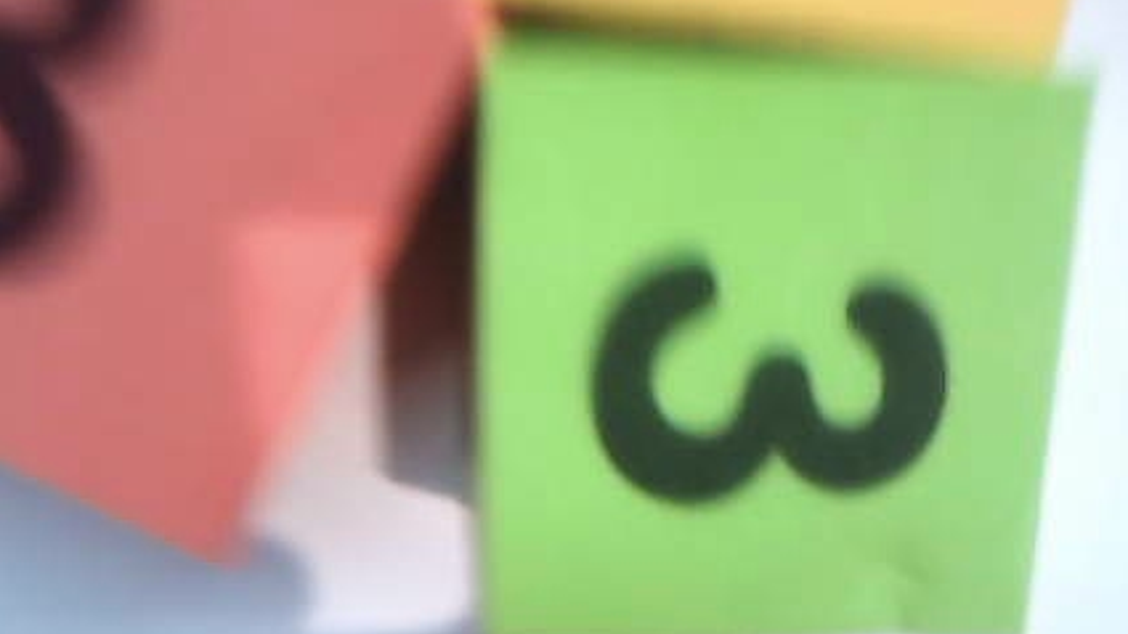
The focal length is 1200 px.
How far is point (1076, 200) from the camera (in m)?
0.102
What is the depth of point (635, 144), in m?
0.098
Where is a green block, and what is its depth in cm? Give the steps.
Position in the image: (773, 277)
Endpoints: (481, 333), (1052, 383)
Apparent size = √((1052 - 481)² + (383 - 333)²) = 573 px
Physical size ≈ 5.0 cm
Distance from the camera = focal length · physical size / apparent size = 1200 · 5.0 / 573 = 10.5 cm
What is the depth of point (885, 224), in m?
0.102
